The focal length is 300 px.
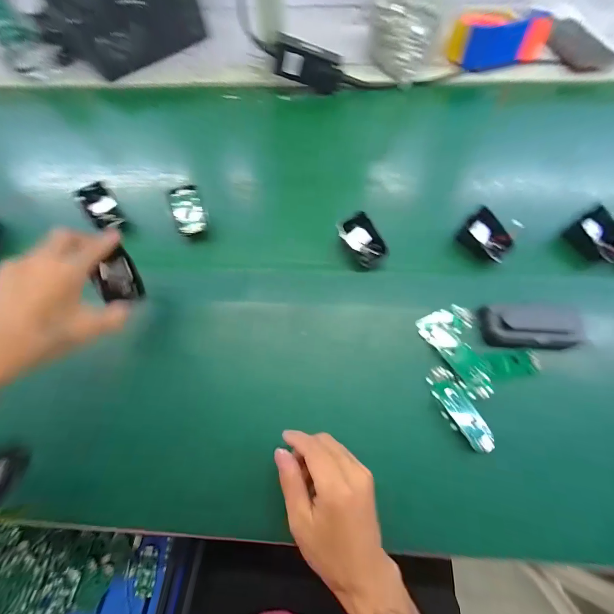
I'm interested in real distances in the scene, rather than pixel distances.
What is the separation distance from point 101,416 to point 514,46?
2.822 feet

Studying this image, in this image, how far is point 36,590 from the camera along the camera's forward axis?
1.511ft

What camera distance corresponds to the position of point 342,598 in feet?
0.775

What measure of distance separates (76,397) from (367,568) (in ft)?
1.098

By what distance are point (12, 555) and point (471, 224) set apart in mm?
855

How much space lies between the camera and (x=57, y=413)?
1.022 feet

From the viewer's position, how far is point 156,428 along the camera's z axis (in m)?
0.415

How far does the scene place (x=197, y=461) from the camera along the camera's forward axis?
1.461ft

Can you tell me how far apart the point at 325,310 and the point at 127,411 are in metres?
0.343

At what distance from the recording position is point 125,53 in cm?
57.3

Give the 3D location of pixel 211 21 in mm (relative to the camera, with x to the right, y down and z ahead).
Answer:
(-207, -617, 648)

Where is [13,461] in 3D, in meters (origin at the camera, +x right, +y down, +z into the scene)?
(-0.236, 0.124, 0.241)

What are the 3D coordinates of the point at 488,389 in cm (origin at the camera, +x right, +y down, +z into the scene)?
(19.7, 9.0, 32.6)

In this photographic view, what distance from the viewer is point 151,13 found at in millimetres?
561

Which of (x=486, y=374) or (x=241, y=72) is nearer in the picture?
(x=486, y=374)

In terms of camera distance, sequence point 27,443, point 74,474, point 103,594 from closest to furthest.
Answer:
point 27,443 < point 74,474 < point 103,594

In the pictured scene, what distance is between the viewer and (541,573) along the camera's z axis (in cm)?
72.5

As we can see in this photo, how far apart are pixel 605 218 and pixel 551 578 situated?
0.831m

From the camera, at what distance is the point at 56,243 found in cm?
27.3

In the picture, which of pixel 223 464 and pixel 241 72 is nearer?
pixel 223 464

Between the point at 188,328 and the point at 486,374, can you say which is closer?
the point at 486,374

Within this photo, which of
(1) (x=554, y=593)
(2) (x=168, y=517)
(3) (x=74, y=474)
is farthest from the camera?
(1) (x=554, y=593)

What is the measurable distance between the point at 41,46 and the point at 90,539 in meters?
0.917
